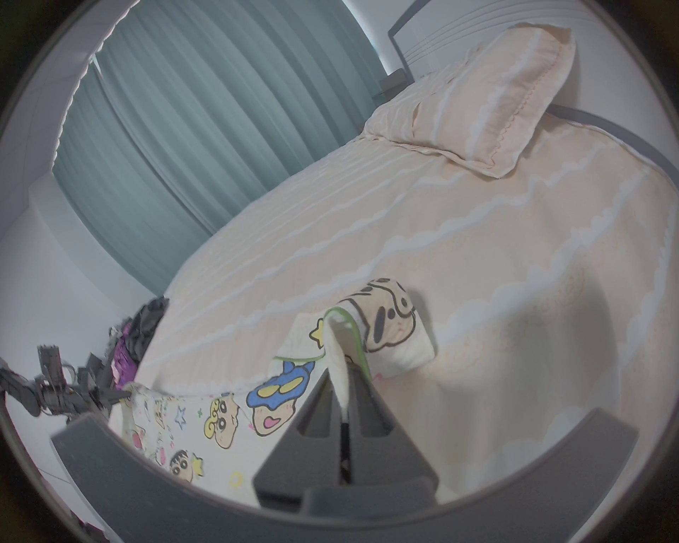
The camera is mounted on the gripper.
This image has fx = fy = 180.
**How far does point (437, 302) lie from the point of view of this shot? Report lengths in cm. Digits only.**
10.8

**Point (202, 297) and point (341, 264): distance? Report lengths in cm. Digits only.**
38.0

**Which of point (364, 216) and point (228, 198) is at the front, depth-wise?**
point (364, 216)

